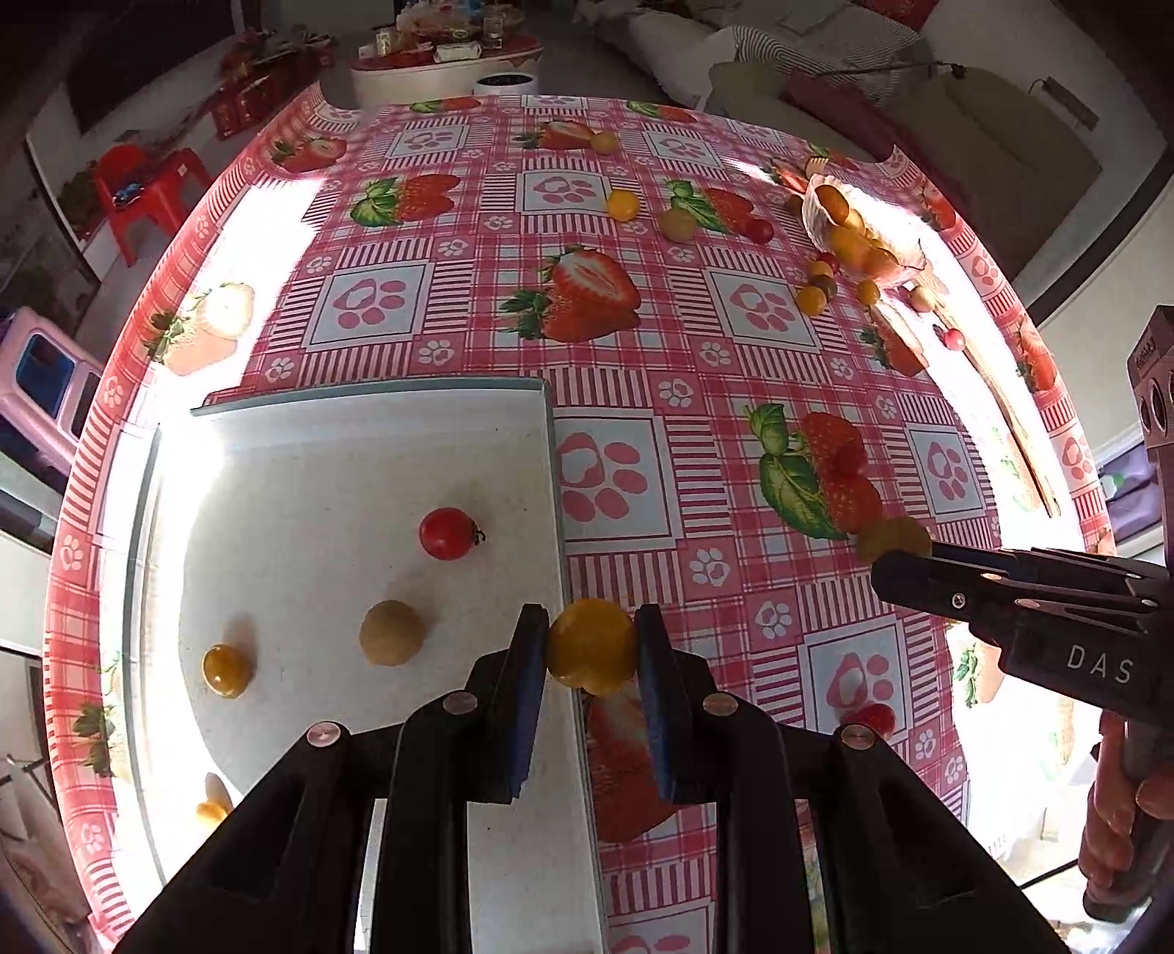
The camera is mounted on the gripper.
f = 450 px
> I'd like to know the width of the red tomato located at (448, 534). Round it. Write numbers in words.
two centimetres
> Is it the white tray located at (309, 456) or the tan fruit located at (391, 633) that's closer to the camera?
the tan fruit
> How far is the tan fruit located at (391, 633) to the white tray located at (309, 456)? Round it. Write numbers in words.
ten centimetres
> What's the straight distance from the yellow tomato located at (591, 644) over to the red tomato located at (448, 534)? Round it. Write numbers in words.
nine centimetres
